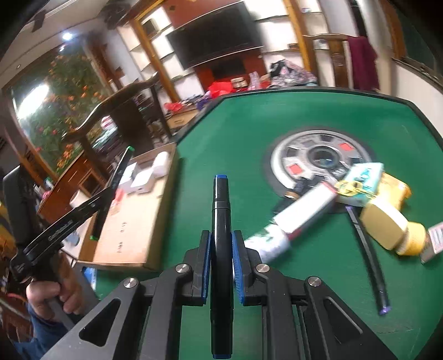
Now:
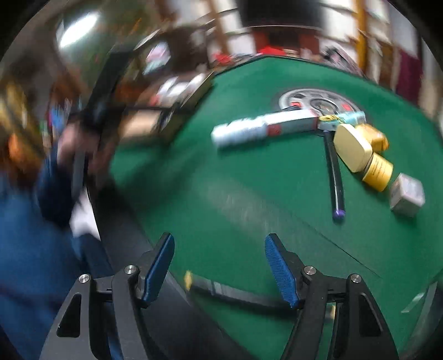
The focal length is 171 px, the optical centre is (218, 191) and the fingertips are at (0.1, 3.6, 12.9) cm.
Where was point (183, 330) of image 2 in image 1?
out of view
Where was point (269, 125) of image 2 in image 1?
[290, 233]
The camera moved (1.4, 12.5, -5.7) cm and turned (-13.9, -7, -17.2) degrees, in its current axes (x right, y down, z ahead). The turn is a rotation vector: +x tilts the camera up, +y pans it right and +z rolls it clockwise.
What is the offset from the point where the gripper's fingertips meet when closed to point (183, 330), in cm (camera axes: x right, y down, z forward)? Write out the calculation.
Same point in image 1: out of view, so can't triangulate
Estimated depth ≈ 12.1 cm
Right of the camera ≈ -3.4 cm
Down from the camera ≈ 13.5 cm
Offset = (right, down, depth) − fingertips = (-3.4, 13.5, 12.1) − (0.1, 3.6, 12.9) = (-3.5, 9.9, -0.8) cm
Between the fingers? no
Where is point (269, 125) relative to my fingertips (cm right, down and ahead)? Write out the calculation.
Same point in image 1: (290, 233)
Lens distortion: too large to triangulate
Estimated depth ≈ 22.6 cm
Right of the camera ≈ 7.5 cm
Down from the camera ≈ -9.6 cm
Offset = (right, down, depth) − fingertips = (7.5, -9.6, 22.6) − (0.1, 3.6, 12.9) = (7.4, -13.2, 9.7) cm
Between the fingers? no
